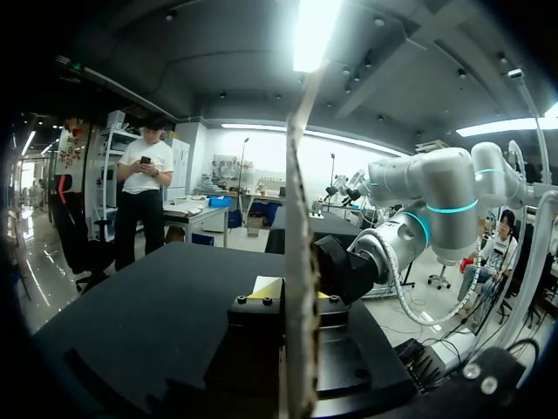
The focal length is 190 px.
Where along the depth axis is pixel (173, 346), counting from the camera? No need to be exact. 0.2 m.
Pixel (247, 106) closer than pixel (371, 333)? Reply YES or NO. NO
Is pixel (273, 86) or is pixel (215, 71) the farther one from the camera? I think pixel (273, 86).
Tell me the distance from the viewpoint to pixel (195, 148). No need to be exact. It's roughly 4.0 m from the lens.
